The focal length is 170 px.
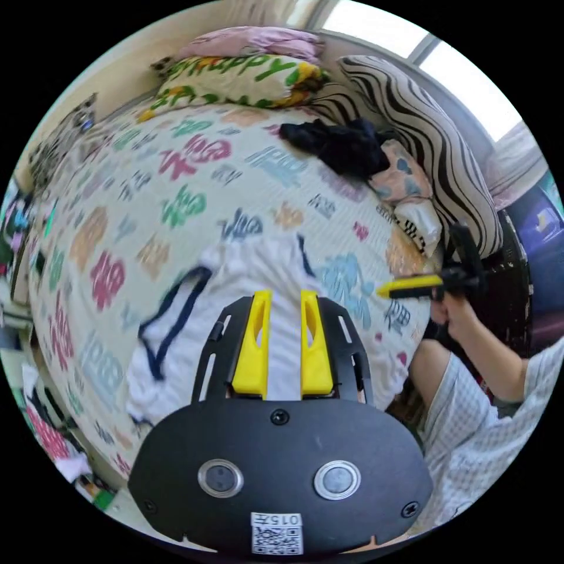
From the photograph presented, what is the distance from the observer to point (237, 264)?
323 mm

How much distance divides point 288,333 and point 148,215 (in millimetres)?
439

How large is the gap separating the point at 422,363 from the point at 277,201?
646 millimetres

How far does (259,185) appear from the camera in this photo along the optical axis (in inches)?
14.62

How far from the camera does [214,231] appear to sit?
12.82 inches

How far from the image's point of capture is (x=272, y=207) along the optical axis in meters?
0.37

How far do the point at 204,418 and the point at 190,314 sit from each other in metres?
0.29

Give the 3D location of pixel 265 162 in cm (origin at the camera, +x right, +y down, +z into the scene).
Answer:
(-5.4, -36.2, 39.4)

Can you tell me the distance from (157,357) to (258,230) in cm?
34.6

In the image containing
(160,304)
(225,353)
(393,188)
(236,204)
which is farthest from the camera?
(393,188)

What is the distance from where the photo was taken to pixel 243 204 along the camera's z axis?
35.1 centimetres

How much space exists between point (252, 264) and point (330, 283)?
0.17 meters

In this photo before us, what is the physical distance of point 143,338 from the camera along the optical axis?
257 millimetres

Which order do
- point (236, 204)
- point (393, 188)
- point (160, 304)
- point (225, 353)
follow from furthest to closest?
1. point (393, 188)
2. point (236, 204)
3. point (160, 304)
4. point (225, 353)

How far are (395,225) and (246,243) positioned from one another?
0.49 meters

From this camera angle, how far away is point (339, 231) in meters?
0.39

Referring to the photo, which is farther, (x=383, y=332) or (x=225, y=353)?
(x=383, y=332)

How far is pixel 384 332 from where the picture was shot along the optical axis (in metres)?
0.36

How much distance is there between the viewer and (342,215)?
40.7 centimetres

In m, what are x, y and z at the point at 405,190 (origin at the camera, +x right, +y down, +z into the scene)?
(0.412, -0.331, 0.408)

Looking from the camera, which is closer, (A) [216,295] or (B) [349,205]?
(A) [216,295]

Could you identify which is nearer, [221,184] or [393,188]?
[221,184]

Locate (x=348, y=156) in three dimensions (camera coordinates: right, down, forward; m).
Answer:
(0.214, -0.431, 0.414)
